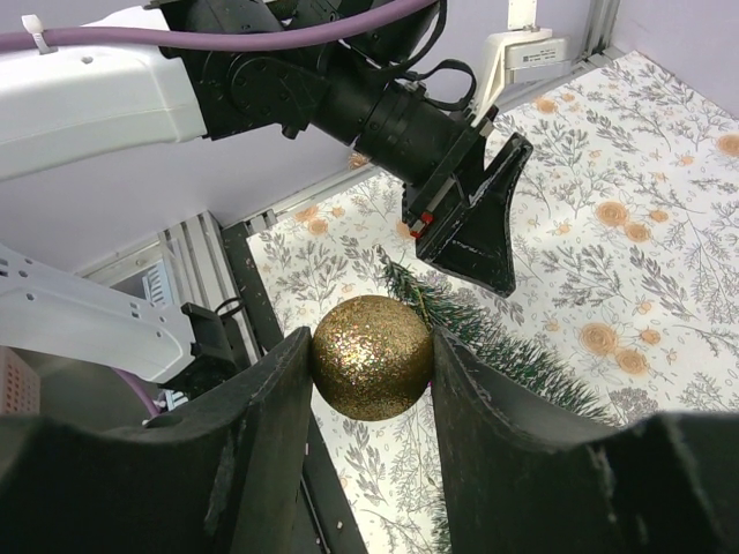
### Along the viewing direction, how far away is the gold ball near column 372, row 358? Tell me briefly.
Roughly 13.2 centimetres.

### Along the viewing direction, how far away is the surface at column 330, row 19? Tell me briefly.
Roughly 26.0 centimetres.

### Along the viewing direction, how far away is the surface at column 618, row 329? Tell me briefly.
Roughly 51.9 centimetres.

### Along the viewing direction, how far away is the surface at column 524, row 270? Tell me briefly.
Roughly 57.7 centimetres.

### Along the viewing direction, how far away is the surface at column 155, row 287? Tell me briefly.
Roughly 67.3 centimetres.

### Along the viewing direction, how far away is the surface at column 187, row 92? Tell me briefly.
Roughly 24.0 centimetres.

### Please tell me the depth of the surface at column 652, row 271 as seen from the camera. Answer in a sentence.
It's roughly 54.5 centimetres from the lens.

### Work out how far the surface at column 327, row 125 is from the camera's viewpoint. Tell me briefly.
Approximately 30.5 centimetres.

